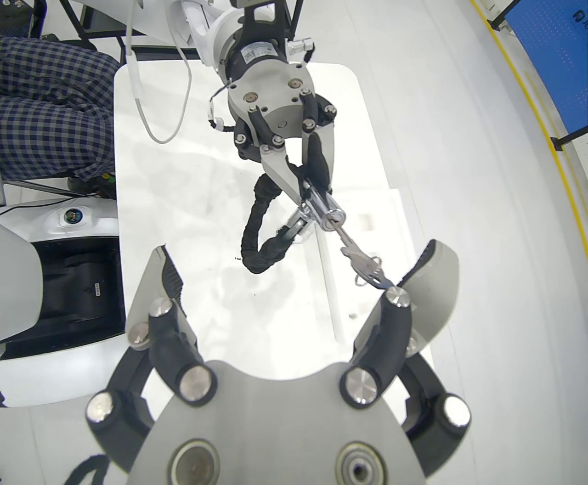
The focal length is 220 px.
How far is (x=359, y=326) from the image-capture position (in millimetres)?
429

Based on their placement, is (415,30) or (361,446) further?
(415,30)

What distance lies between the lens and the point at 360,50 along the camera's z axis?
142.9 cm

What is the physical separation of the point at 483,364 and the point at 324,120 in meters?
1.719

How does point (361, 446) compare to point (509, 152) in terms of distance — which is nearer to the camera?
point (361, 446)

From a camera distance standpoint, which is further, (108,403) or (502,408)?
(502,408)

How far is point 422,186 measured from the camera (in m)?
1.322

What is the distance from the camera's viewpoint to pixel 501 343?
1.221m

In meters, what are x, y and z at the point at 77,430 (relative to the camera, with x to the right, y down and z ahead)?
(-0.847, 0.793, 0.772)

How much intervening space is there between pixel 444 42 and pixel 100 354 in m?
2.926

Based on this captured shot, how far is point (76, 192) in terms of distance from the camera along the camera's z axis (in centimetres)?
67.9

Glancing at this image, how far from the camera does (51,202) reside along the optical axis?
0.597m

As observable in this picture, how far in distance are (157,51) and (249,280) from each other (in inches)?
53.05

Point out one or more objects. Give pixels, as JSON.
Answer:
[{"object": "key", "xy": [360, 262]}]

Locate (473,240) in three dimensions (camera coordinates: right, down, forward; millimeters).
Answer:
(1189, 39, 1329)

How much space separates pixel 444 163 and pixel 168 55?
176.1cm

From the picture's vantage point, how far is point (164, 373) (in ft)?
0.208

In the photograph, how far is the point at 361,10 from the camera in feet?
4.974
